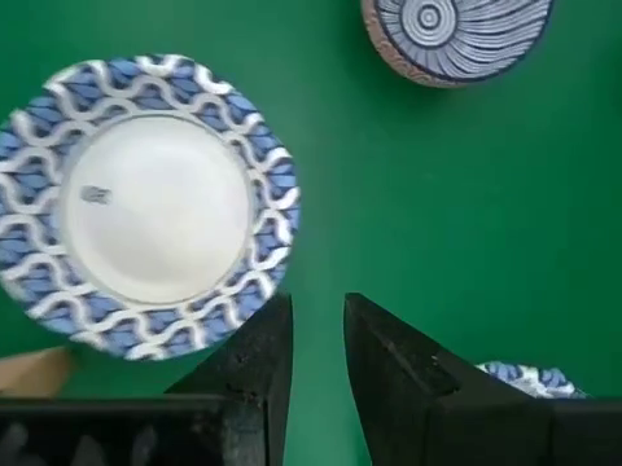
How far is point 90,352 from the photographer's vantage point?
28.1 cm

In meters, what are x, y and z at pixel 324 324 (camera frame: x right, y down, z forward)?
(0.010, 0.068, 0.315)

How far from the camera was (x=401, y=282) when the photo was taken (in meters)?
0.326

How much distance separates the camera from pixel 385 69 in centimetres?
31.2

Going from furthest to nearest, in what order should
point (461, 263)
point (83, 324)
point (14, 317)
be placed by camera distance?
point (461, 263)
point (14, 317)
point (83, 324)

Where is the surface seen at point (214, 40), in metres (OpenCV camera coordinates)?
(-0.067, -0.133, 0.285)

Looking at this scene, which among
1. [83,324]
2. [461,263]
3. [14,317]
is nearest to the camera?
[83,324]

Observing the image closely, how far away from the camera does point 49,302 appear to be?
0.238m

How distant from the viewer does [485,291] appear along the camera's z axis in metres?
0.342

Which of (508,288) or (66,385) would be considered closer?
(66,385)

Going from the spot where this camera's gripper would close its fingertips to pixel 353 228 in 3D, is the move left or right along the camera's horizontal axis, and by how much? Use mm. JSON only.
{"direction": "right", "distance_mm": 28}

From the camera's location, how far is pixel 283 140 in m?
0.300

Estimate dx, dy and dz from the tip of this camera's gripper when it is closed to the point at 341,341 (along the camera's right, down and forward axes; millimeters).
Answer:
(20, 62, 209)

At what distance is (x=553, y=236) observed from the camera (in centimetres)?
35.2

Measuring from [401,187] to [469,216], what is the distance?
0.061 meters

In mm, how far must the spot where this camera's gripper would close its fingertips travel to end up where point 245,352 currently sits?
41

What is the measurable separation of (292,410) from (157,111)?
0.236 metres

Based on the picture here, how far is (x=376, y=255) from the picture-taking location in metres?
0.320

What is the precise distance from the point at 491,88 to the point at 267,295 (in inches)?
9.19

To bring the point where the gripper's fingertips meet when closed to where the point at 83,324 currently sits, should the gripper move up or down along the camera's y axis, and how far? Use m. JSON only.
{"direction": "down", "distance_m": 0.035}

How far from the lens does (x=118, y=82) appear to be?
0.790 ft

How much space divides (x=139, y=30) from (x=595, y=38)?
34.8 cm

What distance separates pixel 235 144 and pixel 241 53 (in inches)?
2.68

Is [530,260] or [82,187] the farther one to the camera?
[530,260]

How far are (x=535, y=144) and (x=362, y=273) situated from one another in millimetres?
173

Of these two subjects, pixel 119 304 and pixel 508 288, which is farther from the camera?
pixel 508 288

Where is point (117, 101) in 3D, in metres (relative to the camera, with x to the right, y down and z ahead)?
(-0.121, -0.082, 0.253)
